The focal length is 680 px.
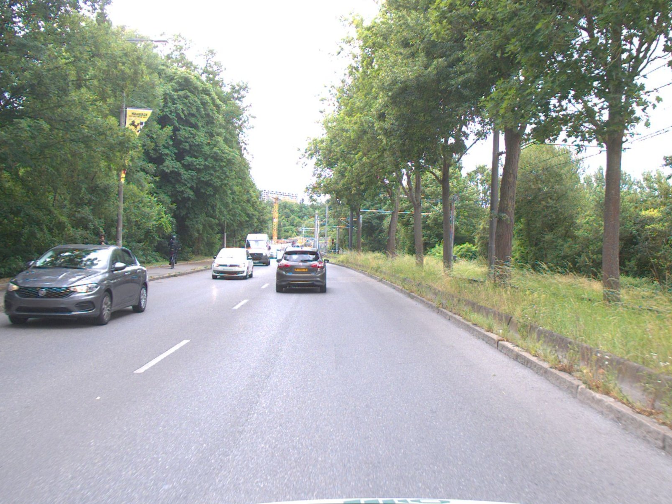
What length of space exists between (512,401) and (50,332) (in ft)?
27.5

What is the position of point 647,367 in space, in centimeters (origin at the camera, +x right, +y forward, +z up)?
(312, 670, -111)

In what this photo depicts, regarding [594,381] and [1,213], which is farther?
[1,213]

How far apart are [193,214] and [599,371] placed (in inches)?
1803

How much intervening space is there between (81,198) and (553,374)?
28.0 m

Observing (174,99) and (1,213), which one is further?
(174,99)

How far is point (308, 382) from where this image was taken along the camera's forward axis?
7825 millimetres

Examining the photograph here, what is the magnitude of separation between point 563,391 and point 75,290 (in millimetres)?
9642

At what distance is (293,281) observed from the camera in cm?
2268

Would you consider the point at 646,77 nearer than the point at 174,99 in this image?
Yes

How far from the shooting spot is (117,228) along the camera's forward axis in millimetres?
34149

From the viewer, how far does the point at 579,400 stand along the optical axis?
22.8 ft

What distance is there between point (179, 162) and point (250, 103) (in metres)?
18.2

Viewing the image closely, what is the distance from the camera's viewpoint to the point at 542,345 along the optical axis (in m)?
9.03

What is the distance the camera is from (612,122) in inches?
495

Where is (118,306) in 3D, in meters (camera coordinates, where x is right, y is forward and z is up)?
(-4.39, 13.85, -1.04)

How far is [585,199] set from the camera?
49102 mm

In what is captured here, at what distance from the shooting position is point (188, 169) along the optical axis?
163 ft

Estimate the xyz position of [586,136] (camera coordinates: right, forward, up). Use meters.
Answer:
(5.80, 15.46, 2.54)

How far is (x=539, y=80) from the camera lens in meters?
12.2

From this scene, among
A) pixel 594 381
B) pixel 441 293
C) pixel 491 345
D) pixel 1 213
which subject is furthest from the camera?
pixel 1 213

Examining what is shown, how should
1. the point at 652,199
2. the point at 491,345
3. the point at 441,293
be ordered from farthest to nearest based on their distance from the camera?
the point at 652,199, the point at 441,293, the point at 491,345

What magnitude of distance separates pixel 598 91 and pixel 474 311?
487 cm
